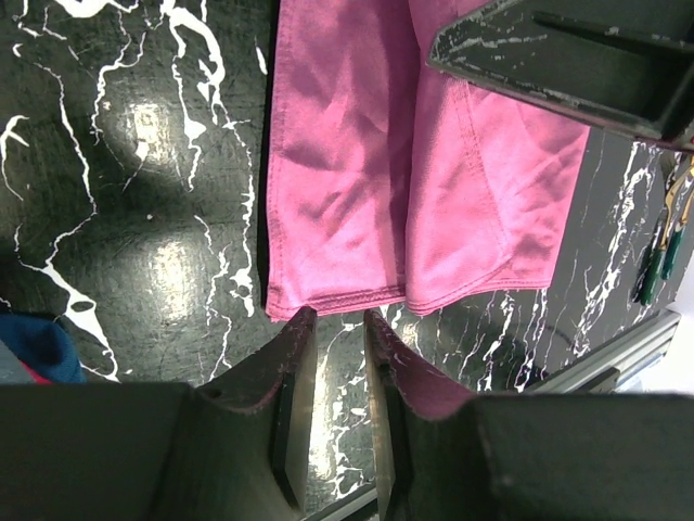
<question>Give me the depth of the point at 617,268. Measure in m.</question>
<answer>0.460 meters</answer>
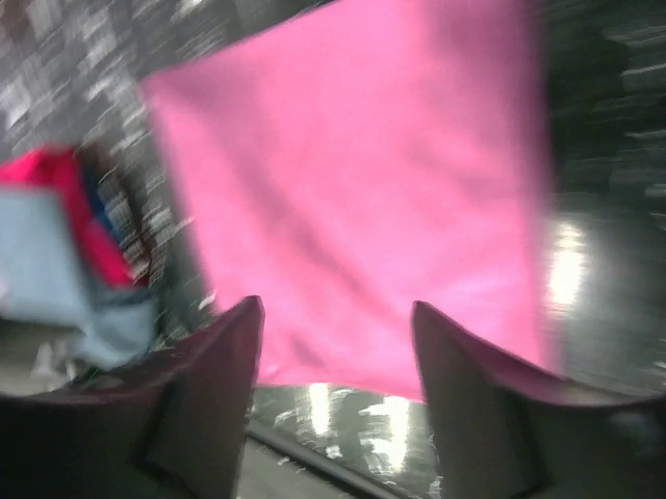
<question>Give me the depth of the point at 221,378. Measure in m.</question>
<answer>0.098 meters</answer>
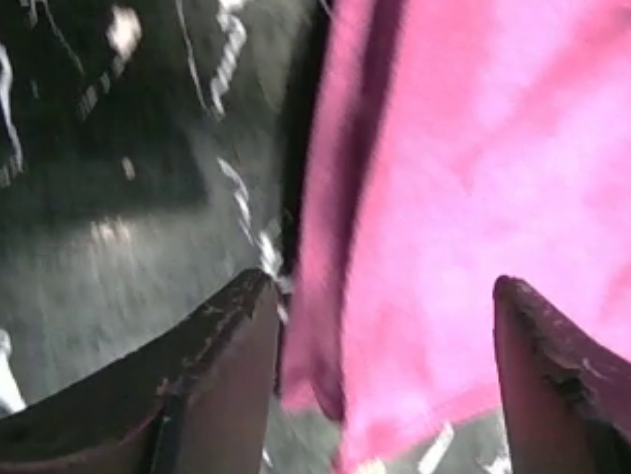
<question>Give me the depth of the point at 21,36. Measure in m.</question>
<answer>0.135 meters</answer>
